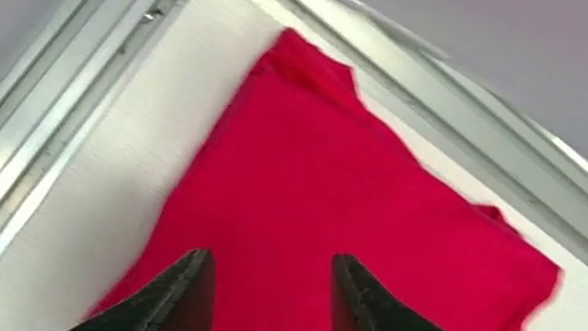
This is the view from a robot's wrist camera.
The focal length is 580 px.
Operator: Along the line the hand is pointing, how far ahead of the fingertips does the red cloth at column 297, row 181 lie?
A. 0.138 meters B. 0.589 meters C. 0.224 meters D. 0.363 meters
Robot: A
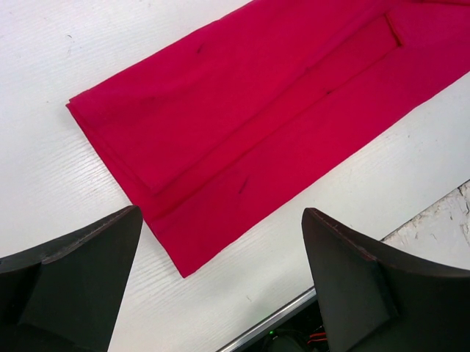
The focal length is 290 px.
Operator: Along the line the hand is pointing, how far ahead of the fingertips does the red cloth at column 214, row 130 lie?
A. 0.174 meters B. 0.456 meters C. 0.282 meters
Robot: A
